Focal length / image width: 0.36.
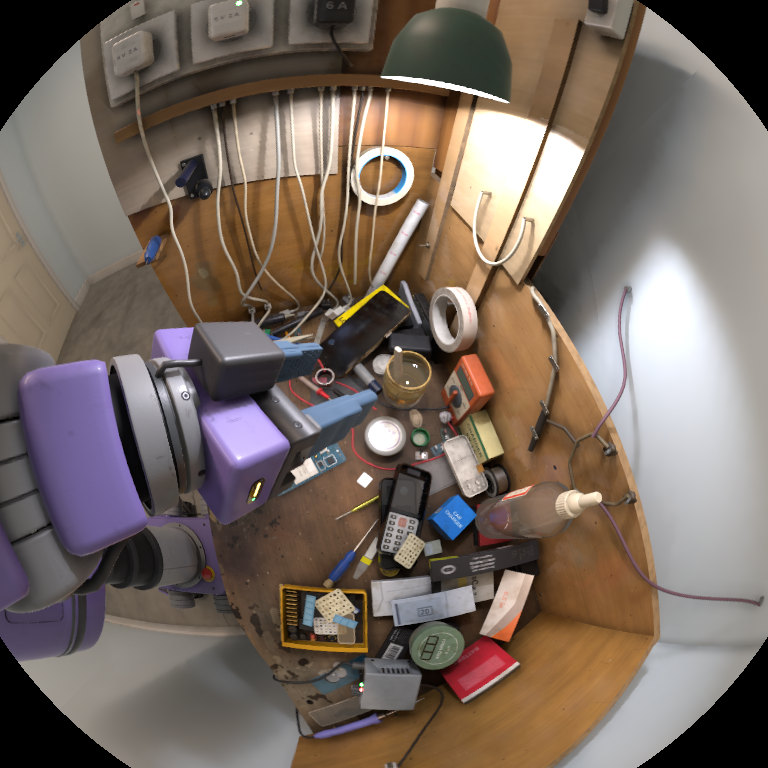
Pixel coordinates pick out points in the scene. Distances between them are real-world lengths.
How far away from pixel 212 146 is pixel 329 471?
1.517 feet

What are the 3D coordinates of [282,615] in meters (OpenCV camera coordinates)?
(-0.128, 0.293, 0.247)

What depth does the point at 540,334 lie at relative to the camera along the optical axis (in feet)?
0.805

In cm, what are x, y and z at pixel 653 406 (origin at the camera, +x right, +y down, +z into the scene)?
(27.7, 2.3, 18.9)

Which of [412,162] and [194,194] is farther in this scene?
[412,162]

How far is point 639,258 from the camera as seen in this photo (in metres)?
0.168

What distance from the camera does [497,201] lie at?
9.22 inches

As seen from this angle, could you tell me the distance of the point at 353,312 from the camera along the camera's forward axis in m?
0.473

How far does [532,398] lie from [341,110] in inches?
16.54

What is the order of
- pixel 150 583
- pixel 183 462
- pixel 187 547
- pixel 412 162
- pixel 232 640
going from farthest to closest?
pixel 232 640, pixel 187 547, pixel 150 583, pixel 412 162, pixel 183 462

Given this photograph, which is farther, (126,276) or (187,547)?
(126,276)

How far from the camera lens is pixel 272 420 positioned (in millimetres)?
113

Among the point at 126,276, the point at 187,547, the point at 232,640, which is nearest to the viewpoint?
the point at 187,547

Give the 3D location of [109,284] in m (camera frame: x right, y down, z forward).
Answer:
(-2.579, -0.935, 1.562)

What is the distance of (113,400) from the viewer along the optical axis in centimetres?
6.5

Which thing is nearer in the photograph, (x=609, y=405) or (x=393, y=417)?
(x=609, y=405)

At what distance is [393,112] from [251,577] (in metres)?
0.645

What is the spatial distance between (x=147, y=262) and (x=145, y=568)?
57.4 centimetres

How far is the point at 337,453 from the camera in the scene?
0.379m

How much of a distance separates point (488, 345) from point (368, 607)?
1.248 feet

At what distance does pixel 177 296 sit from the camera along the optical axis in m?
0.372

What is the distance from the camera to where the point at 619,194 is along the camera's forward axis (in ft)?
0.517
